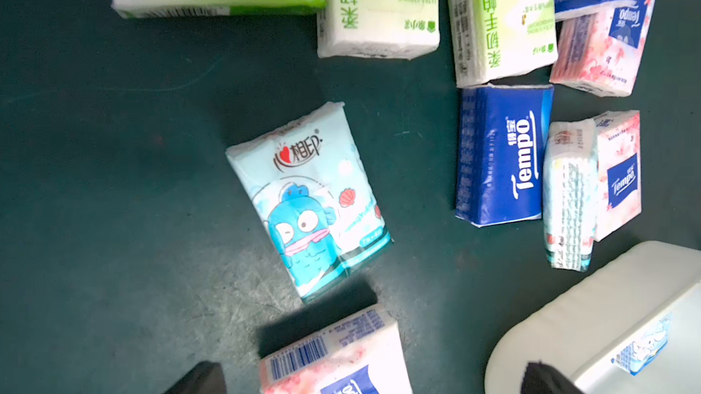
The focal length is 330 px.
Q: Viewing this photo upside down, on which side of the dark blue Tempo packet at x=505, y=113 does the teal packet at x=299, y=168 appear: right or left?
a) right
b) left
A: a) right
Q: Suppose the camera faces due south. Is the dark blue Tempo packet at x=505, y=113 on the west or east side of the teal packet at x=299, y=168?
a) west
b) east
A: a) west
